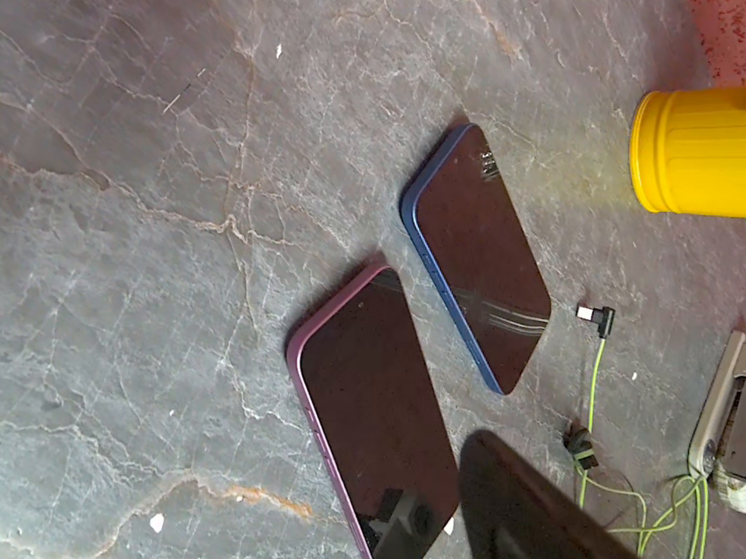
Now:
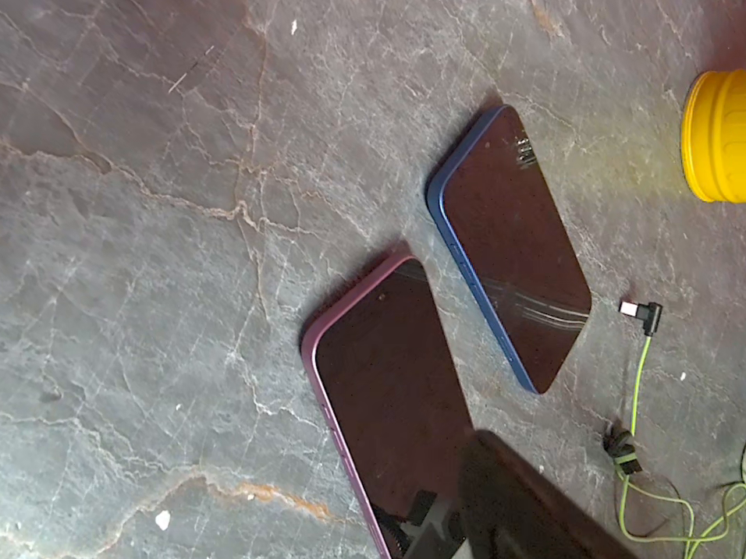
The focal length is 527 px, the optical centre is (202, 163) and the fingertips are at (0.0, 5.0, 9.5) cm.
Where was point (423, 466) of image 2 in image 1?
[397, 466]
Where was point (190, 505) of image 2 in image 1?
[183, 507]
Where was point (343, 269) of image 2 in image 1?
[325, 278]
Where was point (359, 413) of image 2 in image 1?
[339, 416]
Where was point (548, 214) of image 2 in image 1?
[511, 225]
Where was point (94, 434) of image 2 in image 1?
[93, 440]
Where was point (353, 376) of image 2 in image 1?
[334, 380]
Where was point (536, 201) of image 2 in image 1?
[500, 213]
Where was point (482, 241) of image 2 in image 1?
[451, 250]
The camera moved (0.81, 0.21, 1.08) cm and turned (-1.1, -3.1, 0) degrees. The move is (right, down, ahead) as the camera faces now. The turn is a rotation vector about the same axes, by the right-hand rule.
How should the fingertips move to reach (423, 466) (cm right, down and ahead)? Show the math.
Same point in image 1: (397, 466)
Lens distortion: small
Without the rotation = (397, 466) rotated by (1.1, 3.1, 0) degrees = (428, 459)
Disparity in y = 459 - 466 = -7 px, too small to triangulate
Depth ~ 24.4 cm
Right of the camera ~ 10.3 cm
Down from the camera ~ 13.2 cm
Offset = (right, down, depth) - fingertips = (10.3, 13.2, 24.4) - (0.0, 5.0, 9.5) = (10.3, 8.2, 14.9) cm
Between the fingers? no
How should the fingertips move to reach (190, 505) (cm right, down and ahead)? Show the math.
Same point in image 1: (183, 507)
Lens distortion: small
Without the rotation = (183, 507) rotated by (1.1, 3.1, 0) degrees = (212, 493)
Disparity in x = 212 - 190 = 22 px
Pixels from centre = 212 - 202 = 10 px
Depth = (focal length * move right - pixels from centre * move ahead) / disparity = (527 * 0.81 - 10 * 1.08) / 22 = (426.87 - 10.8) / 22 = 416.07 / 22 = 18.9 cm
Right of the camera ~ -0.4 cm
Down from the camera ~ 11.5 cm
Offset = (right, down, depth) - fingertips = (-0.4, 11.5, 18.9) - (0.0, 5.0, 9.5) = (-0.4, 6.5, 9.4) cm
Between the fingers? no
